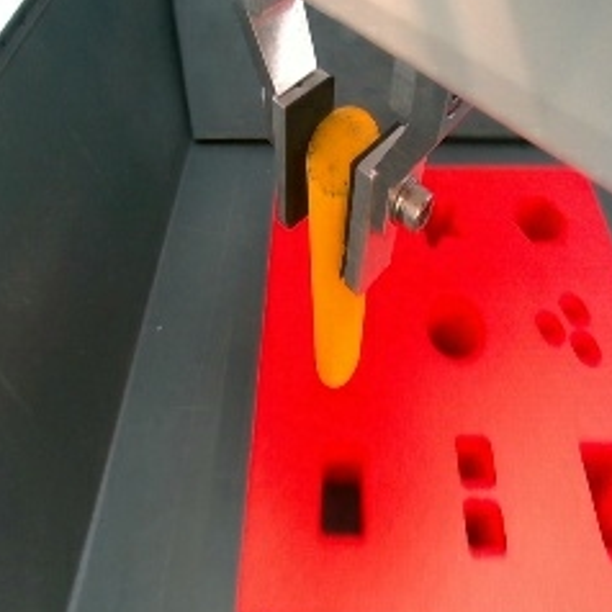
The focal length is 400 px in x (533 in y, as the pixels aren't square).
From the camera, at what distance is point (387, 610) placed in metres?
0.18

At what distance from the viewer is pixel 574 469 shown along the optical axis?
0.20 meters

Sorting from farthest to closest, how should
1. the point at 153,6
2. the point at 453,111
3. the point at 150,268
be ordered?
the point at 153,6 → the point at 150,268 → the point at 453,111

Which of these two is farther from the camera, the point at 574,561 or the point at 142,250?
the point at 142,250

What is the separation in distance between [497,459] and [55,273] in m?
0.27

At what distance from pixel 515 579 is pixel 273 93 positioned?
7.38 inches

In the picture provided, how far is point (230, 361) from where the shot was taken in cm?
29.8

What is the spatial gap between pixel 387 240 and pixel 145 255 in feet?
0.85

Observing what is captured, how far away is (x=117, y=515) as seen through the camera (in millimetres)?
254

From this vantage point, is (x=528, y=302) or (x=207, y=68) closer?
(x=528, y=302)

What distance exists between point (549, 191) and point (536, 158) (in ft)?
0.33

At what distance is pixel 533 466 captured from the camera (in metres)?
0.20

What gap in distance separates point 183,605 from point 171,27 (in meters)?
0.38

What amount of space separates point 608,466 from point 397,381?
0.12 m

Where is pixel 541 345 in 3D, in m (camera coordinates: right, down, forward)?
(0.137, 0.018, 0.233)

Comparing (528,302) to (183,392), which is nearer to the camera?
(528,302)

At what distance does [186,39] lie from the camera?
15.03 inches

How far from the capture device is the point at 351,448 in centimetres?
21.7

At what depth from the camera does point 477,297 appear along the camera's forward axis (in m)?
0.25

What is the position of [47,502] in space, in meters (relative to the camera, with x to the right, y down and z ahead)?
(-0.149, 0.085, 0.228)

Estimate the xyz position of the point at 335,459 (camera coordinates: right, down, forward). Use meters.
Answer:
(0.017, 0.065, 0.225)

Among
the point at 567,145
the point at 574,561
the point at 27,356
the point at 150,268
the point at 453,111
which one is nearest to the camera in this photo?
the point at 567,145

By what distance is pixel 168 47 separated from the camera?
38.7cm
